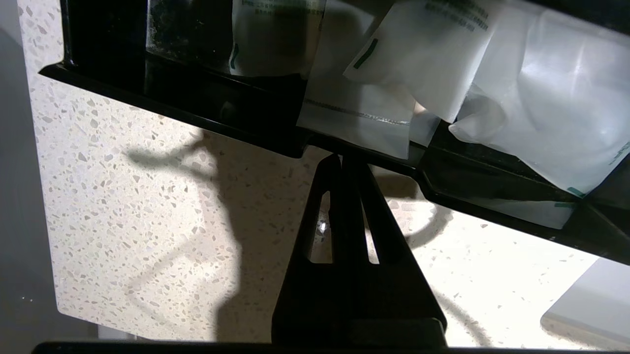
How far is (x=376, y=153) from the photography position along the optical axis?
0.122 metres

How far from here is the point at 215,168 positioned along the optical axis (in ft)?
0.561

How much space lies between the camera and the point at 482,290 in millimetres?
193

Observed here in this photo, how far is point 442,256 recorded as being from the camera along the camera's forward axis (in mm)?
185

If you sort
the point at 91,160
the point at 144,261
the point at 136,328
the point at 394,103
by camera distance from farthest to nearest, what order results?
1. the point at 136,328
2. the point at 144,261
3. the point at 91,160
4. the point at 394,103

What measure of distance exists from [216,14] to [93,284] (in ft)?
0.689

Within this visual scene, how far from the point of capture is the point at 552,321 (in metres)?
0.200

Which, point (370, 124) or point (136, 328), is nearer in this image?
point (370, 124)

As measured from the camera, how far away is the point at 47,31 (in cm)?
14.5

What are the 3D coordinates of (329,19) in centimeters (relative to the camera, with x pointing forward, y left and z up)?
(11.6, -0.5, 5.9)

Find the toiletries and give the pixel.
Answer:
(443, 64)

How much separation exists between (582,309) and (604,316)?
14 millimetres

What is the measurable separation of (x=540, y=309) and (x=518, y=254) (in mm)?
48

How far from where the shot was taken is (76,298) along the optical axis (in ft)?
0.784

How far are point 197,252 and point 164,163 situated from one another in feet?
0.205

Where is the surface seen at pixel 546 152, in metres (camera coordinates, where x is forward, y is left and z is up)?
(0.127, -0.092, 0.012)

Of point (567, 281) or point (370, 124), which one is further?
point (567, 281)

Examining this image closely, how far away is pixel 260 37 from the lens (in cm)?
12.8
